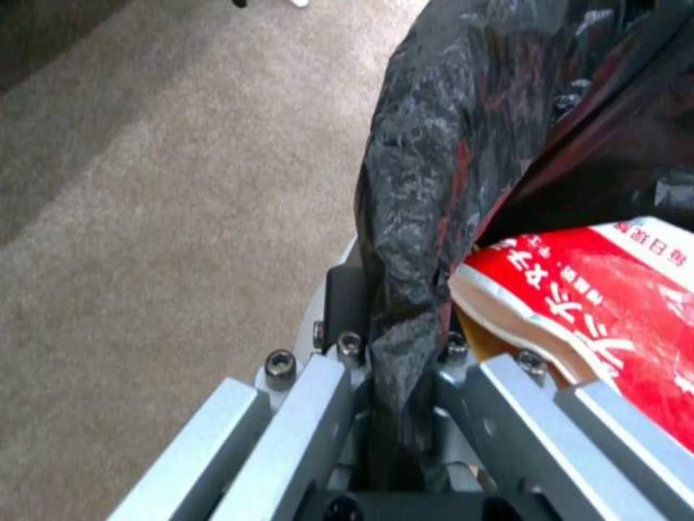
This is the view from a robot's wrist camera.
Question: how far past point 246,335 is point 377,31, depth-wise
I need it in centimetres. A rough figure will do. Tell me briefly.
Answer: How much farther point 377,31 is than point 246,335 from the camera: 32 cm.

Question: Which would the camera see as farther away: point 310,242 or point 267,89? Tell me briefly.
Answer: Of point 310,242 and point 267,89, the one farther from the camera is point 267,89.

Question: Camera distance of point 163,274, in centimetres? A rough figure will do. Tell me briefly.
Answer: From where the picture was taken, point 163,274 is about 42 cm away.

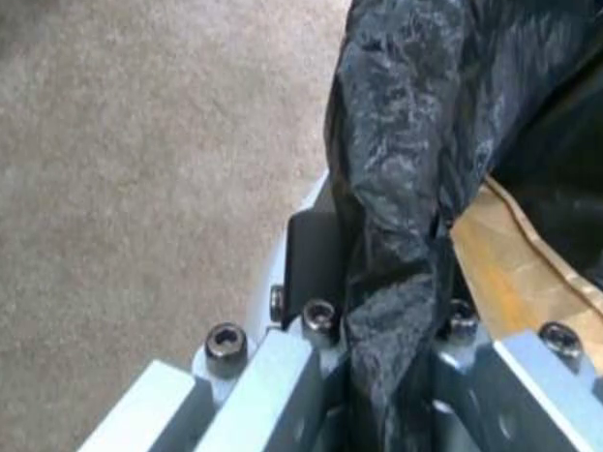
Question: how far past point 229,190 is point 307,41, depth-wise
I need it in centimetres. A rough figure will do. Tell me briefly.
Answer: How much farther point 307,41 is than point 229,190 from the camera: 13 cm.

Question: Which would the camera see as farther away: point 201,137 or point 82,300? Tell me briefly.
Answer: Of point 201,137 and point 82,300, the one farther from the camera is point 201,137.

Question: Camera distance of point 202,289, in centimetres? A rough figure will do. Tell me briefly.
Answer: From where the picture was taken, point 202,289 is about 49 cm away.

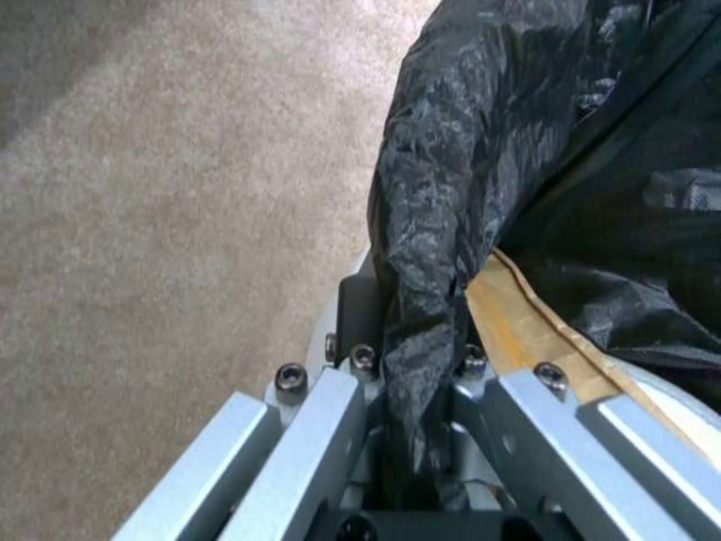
Question: how far past point 31,497 is point 149,34, depth-wise
I need it in centimetres. A rough figure will do. Tell me briefly.
Answer: How much farther point 149,34 is than point 31,497 from the camera: 19 cm.

Question: Which would the camera see as farther away: point 342,92 or point 307,427? Tell me briefly.
Answer: Of point 342,92 and point 307,427, the one farther from the camera is point 342,92.

Question: Camera distance of point 241,311, in centimetres? A rough figure will do. Tell me briefly.
Answer: From where the picture was taken, point 241,311 is about 40 cm away.

